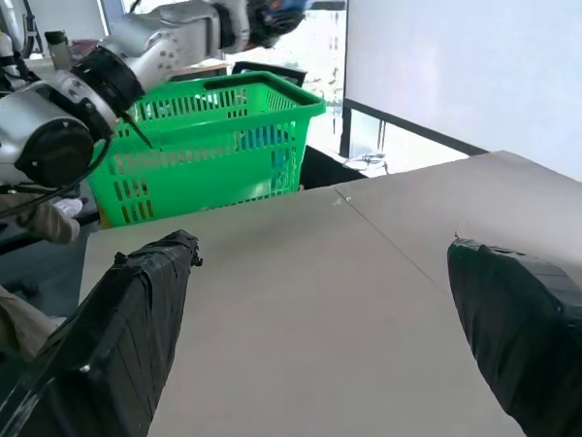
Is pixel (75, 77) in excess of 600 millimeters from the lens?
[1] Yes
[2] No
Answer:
2
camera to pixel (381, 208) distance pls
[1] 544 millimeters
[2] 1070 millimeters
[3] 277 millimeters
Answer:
1
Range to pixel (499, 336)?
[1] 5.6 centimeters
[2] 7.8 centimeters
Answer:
2
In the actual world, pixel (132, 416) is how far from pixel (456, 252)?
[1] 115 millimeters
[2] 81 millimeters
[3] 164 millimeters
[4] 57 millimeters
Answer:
2
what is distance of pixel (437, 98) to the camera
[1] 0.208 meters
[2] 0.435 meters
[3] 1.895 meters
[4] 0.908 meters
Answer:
4
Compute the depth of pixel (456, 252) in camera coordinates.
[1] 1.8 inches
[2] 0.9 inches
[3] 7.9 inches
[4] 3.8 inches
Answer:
4
